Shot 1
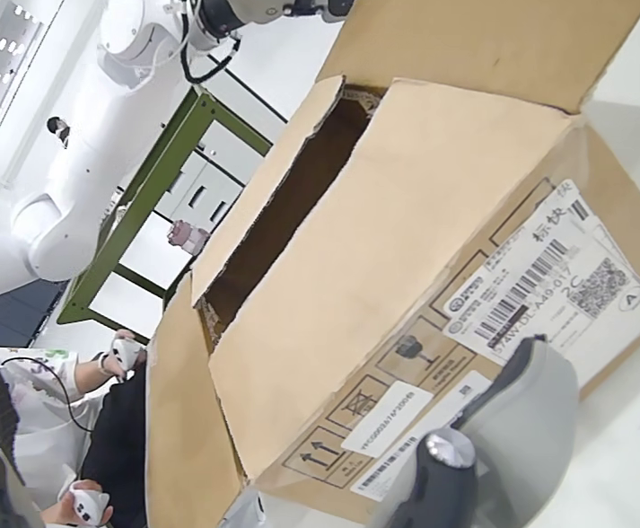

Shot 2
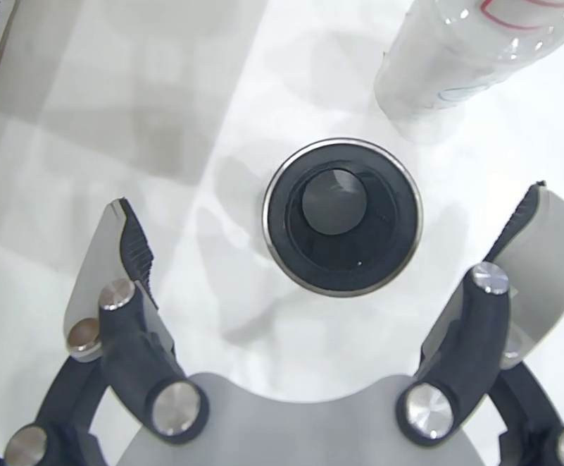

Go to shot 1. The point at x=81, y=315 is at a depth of forty-three inches.
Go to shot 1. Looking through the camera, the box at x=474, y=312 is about nine inches away.
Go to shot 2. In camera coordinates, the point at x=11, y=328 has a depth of eight inches.
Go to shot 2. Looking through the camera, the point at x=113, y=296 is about three inches away.
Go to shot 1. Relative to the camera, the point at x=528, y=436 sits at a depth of three inches.
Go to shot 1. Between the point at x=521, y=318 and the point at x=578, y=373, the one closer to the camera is the point at x=521, y=318.
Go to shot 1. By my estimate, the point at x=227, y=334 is twelve inches from the camera.
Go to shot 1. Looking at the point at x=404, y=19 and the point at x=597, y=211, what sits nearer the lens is the point at x=597, y=211.
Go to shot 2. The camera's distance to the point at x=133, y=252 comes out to four inches.
